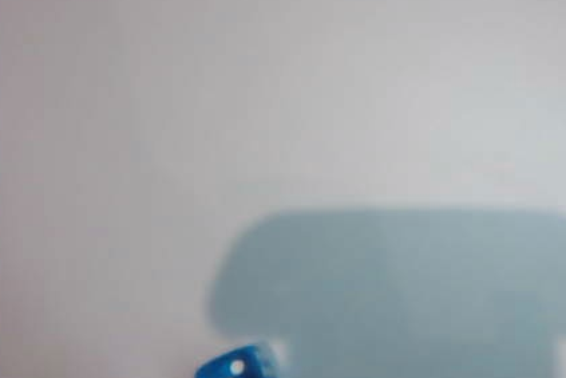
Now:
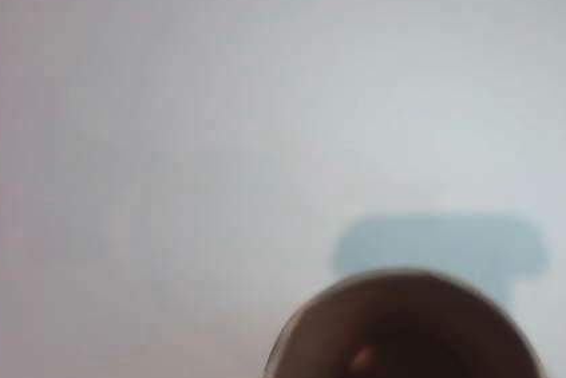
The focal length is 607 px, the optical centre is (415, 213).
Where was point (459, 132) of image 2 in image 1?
out of view
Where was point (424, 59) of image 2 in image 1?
out of view
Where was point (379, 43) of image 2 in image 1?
out of view
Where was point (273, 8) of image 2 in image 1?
out of view
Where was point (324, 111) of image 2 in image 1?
out of view
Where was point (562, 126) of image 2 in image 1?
out of view
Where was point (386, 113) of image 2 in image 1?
out of view
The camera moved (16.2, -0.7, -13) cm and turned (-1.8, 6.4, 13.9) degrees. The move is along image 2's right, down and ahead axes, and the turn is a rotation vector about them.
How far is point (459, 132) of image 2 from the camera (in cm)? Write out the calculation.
In image 1: out of view, so can't triangulate
Depth ≈ 27.9 cm
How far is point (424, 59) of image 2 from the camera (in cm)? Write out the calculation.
In image 1: out of view, so can't triangulate
Depth ≈ 28.8 cm
